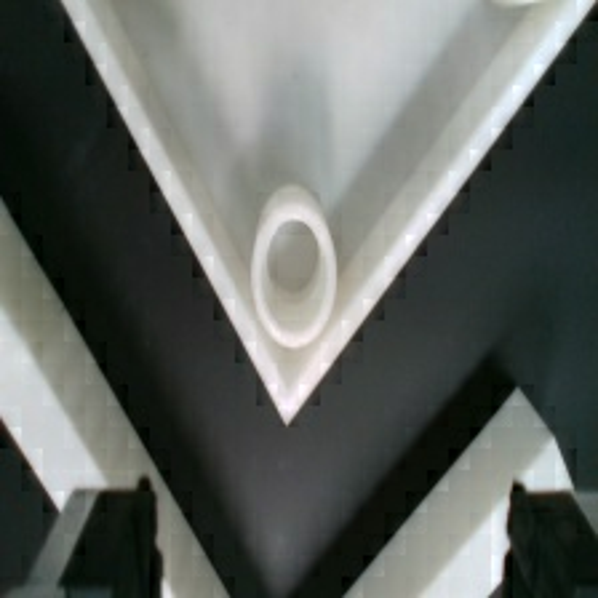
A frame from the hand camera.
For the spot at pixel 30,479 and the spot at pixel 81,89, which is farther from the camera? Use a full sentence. Between the spot at pixel 81,89 and the spot at pixel 30,479, the one that lies farther from the camera is the spot at pixel 30,479.
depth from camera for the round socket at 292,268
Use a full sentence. From the lens, the round socket at 292,268 is about 7.3 inches away.
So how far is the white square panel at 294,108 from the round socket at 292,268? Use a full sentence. The distance from the white square panel at 294,108 to the round socket at 292,268 is 1.5 inches.
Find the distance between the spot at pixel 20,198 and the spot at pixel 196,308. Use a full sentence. A straight line from the spot at pixel 20,198 to the spot at pixel 196,308 would be 3.0 inches long.
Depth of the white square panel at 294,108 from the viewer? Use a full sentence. Relative to the camera, the white square panel at 294,108 sits at a depth of 6.9 inches.
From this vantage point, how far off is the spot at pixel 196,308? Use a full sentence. The camera sees the spot at pixel 196,308 at a depth of 7.4 inches.
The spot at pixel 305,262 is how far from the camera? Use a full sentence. Seen from the camera, the spot at pixel 305,262 lies at a depth of 7.3 inches.
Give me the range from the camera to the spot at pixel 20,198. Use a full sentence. The camera's distance to the spot at pixel 20,198 comes out to 6.9 inches.
